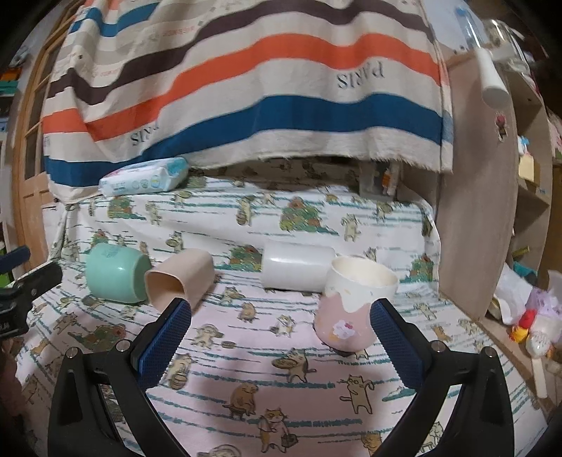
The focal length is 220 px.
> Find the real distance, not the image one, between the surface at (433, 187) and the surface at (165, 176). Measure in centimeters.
56.9
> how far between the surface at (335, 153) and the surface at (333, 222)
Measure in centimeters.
13.4
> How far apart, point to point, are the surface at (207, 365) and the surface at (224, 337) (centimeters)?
5.0
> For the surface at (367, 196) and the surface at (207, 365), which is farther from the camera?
surface at (367, 196)
